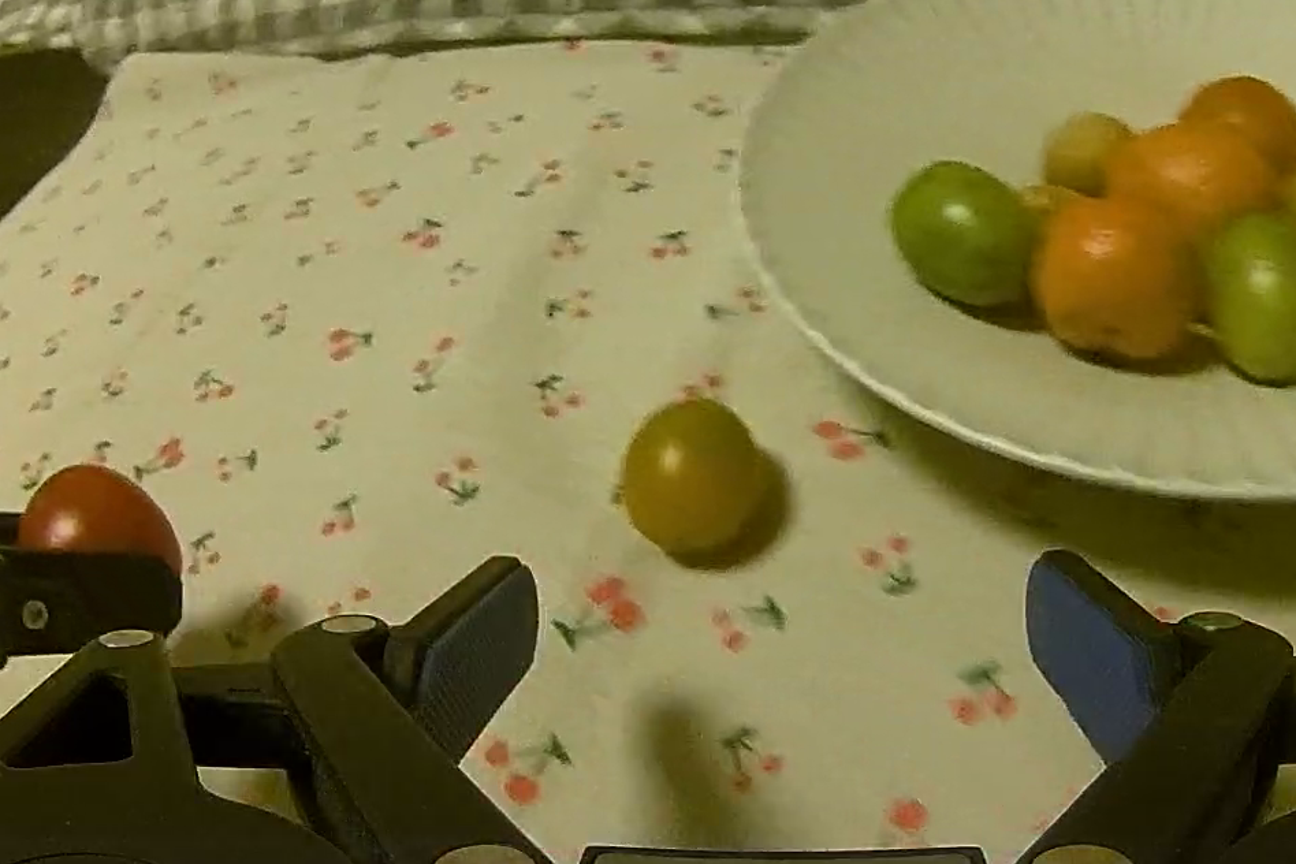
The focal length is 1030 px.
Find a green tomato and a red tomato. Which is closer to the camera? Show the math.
Green tomato: pixel (963, 230), depth ≈ 20.9 cm
Red tomato: pixel (89, 507), depth ≈ 16.6 cm
Compare the depths: 16.6 < 20.9
Answer: red tomato
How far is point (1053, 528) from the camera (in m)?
0.20
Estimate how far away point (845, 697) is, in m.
0.18
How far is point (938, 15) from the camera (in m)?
0.29
